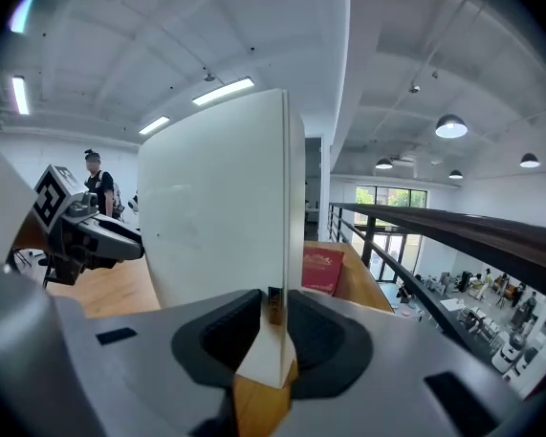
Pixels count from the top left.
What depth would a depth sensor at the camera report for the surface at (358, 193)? 17.4 feet.
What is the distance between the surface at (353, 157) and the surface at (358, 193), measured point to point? 4.8 feet.
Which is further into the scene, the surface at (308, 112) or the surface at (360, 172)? The surface at (360, 172).
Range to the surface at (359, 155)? 15.5 feet.
